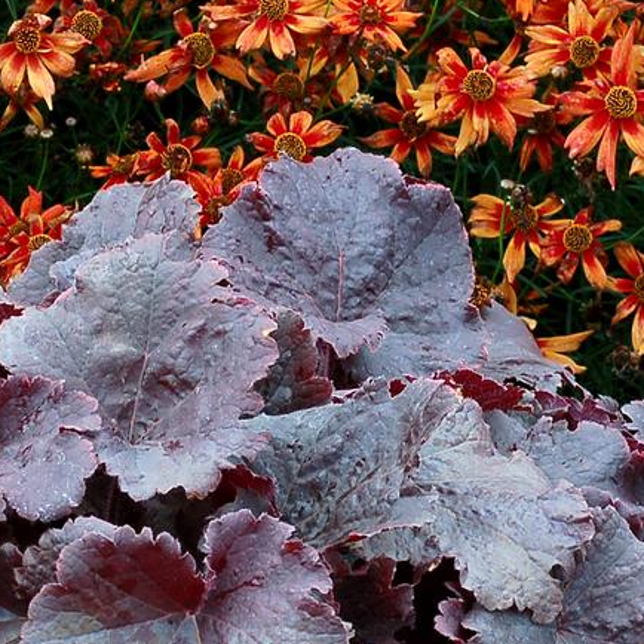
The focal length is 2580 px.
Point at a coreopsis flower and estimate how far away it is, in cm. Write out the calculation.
Position in the image: (618, 110)
Edges: (595, 165), (635, 24)
Apparent size = sqrt((635 - 595)^2 + (165 - 24)^2) = 147 px
Physical size: about 5.4 cm
Distance from the camera = focal length * physical size / apparent size = 2580 * 5.4 / 147 = 94.8 cm
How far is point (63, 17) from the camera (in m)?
0.991
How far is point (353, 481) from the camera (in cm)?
71.0
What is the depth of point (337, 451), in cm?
71.6
